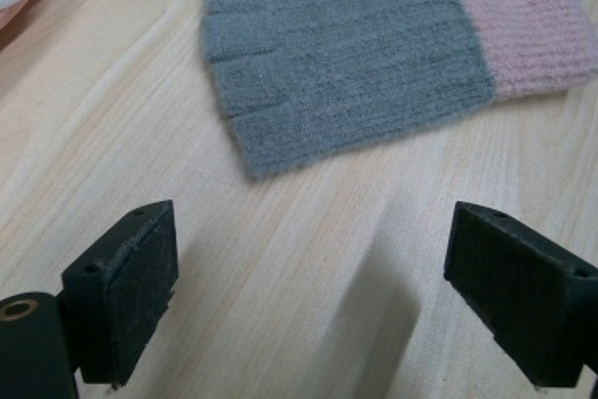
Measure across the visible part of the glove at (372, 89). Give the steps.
Actual size: about 13.5 cm
Opposite edges: (216, 89), (560, 89)
Size in pixels = 560 - 216 = 344 px
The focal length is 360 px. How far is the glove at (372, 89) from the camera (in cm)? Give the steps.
Distance = focal length * actual size / size in pixels = 360 * 13.5 / 344 = 14.1 cm
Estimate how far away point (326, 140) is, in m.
0.126
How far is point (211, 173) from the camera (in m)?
0.122
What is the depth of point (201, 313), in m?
0.105
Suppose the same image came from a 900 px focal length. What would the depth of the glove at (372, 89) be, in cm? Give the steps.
Distance = focal length * actual size / size in pixels = 900 * 13.5 / 344 = 35.3 cm
